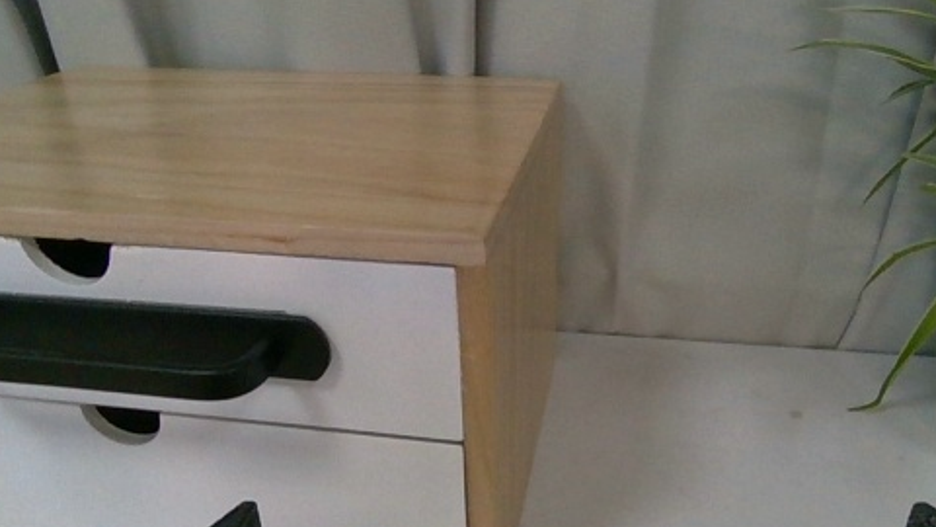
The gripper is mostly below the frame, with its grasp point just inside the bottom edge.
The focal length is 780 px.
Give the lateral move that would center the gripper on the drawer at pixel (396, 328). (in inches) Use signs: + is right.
-1.9
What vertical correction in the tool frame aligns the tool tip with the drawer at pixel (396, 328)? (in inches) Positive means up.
-2.8
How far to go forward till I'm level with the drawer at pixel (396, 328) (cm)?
18.2
